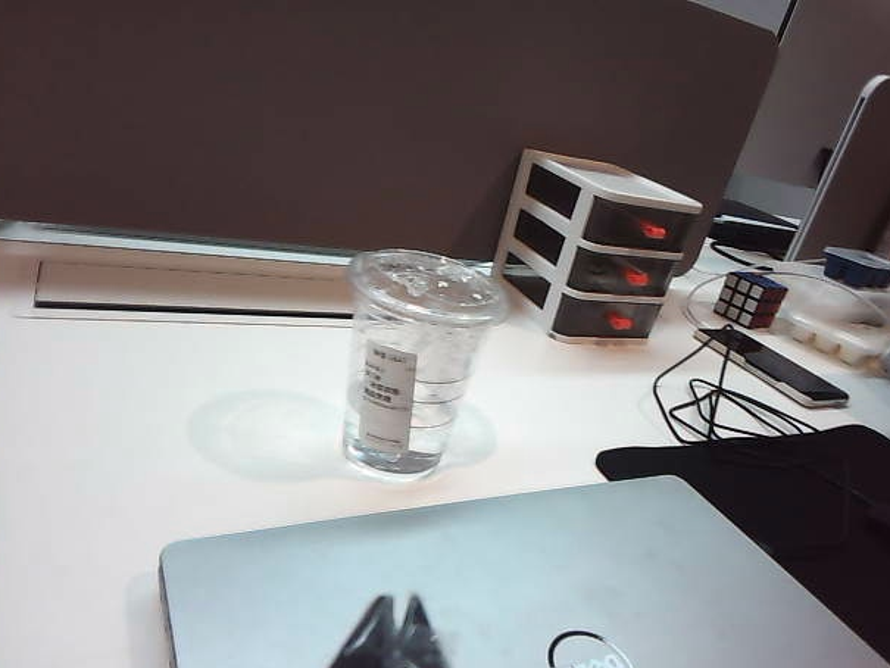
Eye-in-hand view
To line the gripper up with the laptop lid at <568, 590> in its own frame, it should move 5.9 cm to the right and 18.1 cm down.
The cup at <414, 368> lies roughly 27.2 cm from the fingertips.
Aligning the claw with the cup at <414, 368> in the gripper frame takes 2.1 cm to the left and 10.4 cm down.
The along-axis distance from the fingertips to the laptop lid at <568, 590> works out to 16.7 cm.
